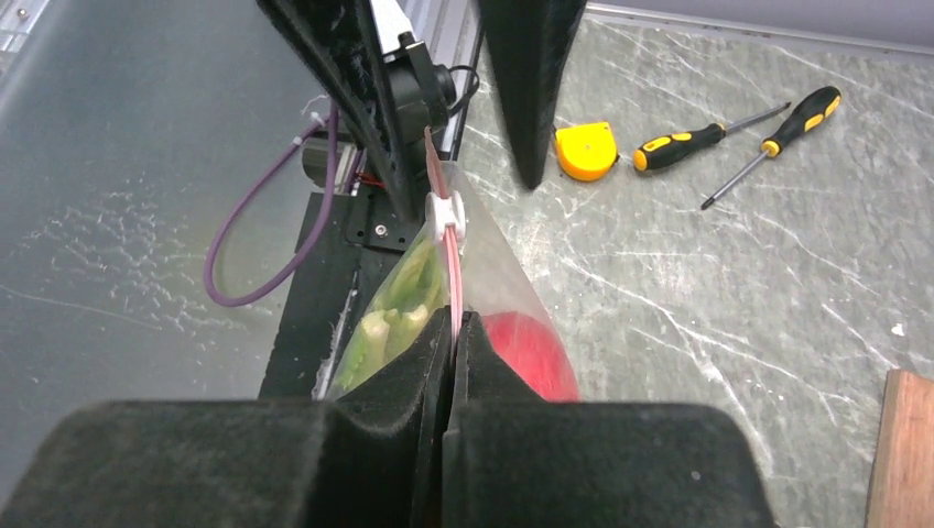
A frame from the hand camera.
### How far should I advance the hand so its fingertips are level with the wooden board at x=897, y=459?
The remaining forward travel before the fingers are even with the wooden board at x=897, y=459 is 46 mm.

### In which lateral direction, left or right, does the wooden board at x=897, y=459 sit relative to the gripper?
To bring the tool in line with the wooden board at x=897, y=459, nudge it right.

